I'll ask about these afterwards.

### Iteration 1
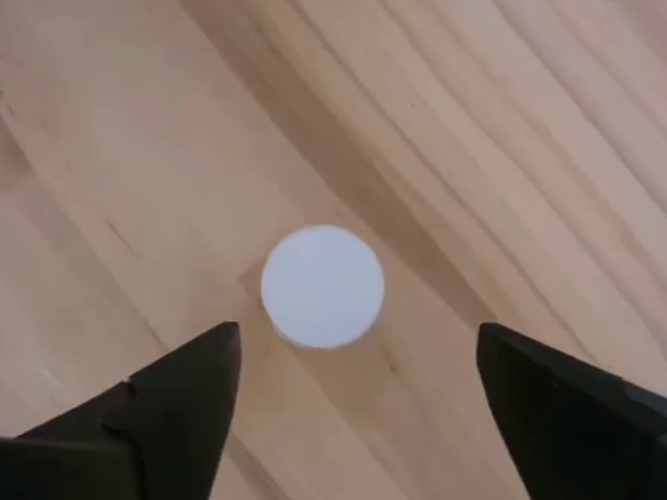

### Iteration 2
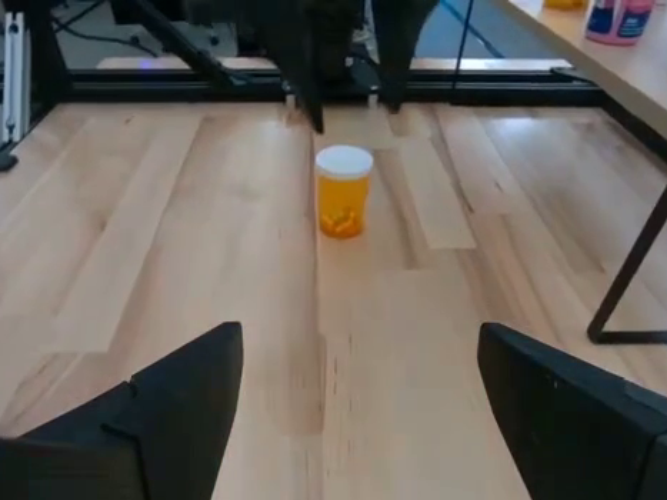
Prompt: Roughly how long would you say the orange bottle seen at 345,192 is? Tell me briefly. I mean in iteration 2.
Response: About 7.7 centimetres.

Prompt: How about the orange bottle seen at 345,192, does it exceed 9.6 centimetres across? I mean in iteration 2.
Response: No.

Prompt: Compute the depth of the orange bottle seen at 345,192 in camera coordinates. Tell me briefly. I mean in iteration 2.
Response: 36.1 centimetres from the camera.

